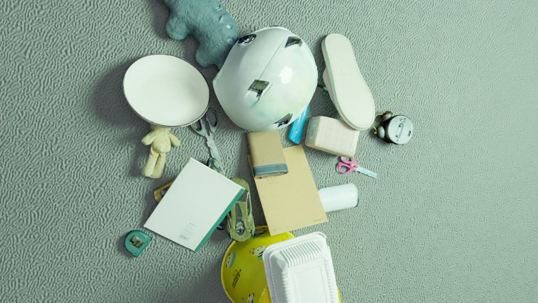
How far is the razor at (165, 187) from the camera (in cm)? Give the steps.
Edge pixels: (153, 192), (219, 165)
Physical span across the view ≈ 16.7 cm
Apparent span = √((219 − 153)² + (192 − 165)²) = 71 px
Focal length ≈ 390 px
Distance from the camera = focal length × physical span / apparent span = 390 × 16.7 / 71 = 91.7 cm
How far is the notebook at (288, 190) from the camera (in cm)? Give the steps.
Edge pixels: (283, 148), (306, 227)
Physical span across the view ≈ 20.5 cm
Apparent span = √((306 − 283)² + (227 − 148)²) = 82 px
Distance from the camera = focal length × physical span / apparent span = 390 × 20.5 / 82 = 97.5 cm
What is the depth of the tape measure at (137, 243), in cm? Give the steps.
Edge pixels: (143, 231), (128, 251)
Physical span across the view ≈ 5.9 cm
Apparent span = √((143 − 128)² + (251 − 231)²) = 25 px
Distance from the camera = focal length × physical span / apparent span = 390 × 5.9 / 25 = 92.0 cm
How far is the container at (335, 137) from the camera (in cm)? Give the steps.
Edge pixels: (306, 129), (357, 141)
Physical span across the view ≈ 13.5 cm
Apparent span = √((357 − 306)² + (141 − 129)²) = 52 px
Distance from the camera = focal length × physical span / apparent span = 390 × 13.5 / 52 = 101.2 cm
